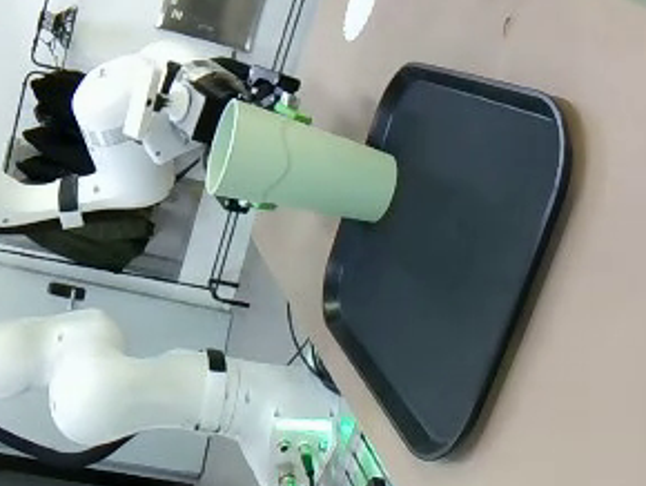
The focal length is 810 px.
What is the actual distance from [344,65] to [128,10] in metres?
3.47

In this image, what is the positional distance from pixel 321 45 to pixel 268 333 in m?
3.06

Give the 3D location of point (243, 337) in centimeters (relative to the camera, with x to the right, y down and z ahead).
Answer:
(-43.7, 52.1, 442.1)

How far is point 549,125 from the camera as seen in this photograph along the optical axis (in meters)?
0.51

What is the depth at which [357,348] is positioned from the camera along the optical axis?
2.354 ft

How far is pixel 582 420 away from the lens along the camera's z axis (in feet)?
1.38

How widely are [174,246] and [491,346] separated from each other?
4.11m

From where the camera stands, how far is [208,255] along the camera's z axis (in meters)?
4.59

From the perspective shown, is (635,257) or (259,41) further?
(259,41)

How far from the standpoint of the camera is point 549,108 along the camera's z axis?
1.641 feet

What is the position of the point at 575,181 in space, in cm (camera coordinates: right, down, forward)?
(15.4, -3.9, 47.7)

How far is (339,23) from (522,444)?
0.68 m

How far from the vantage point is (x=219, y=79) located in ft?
2.72

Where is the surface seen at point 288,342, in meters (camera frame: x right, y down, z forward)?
(-0.159, 0.455, 3.687)

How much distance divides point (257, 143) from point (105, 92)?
1.034ft

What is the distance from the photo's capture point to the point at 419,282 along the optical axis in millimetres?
640

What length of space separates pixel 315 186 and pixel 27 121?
3789 mm

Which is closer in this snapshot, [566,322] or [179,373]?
[566,322]

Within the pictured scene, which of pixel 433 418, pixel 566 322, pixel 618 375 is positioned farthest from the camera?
pixel 433 418

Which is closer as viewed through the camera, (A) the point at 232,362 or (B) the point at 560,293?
(B) the point at 560,293

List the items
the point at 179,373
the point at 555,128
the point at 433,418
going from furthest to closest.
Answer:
the point at 179,373 > the point at 433,418 > the point at 555,128

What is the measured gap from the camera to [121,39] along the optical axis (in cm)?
413.1

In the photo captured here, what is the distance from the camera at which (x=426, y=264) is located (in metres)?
0.64
